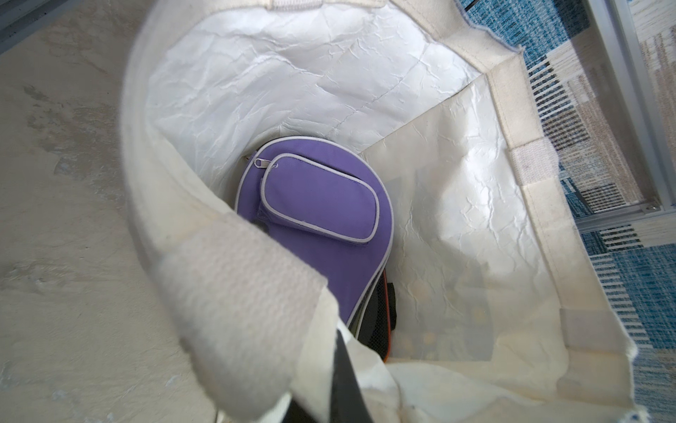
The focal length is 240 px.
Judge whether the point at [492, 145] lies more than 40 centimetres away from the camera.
Nope.
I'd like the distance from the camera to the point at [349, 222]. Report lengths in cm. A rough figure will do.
31
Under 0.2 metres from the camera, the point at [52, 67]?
Nope.
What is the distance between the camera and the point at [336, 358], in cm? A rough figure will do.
7
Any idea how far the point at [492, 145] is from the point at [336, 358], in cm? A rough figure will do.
25
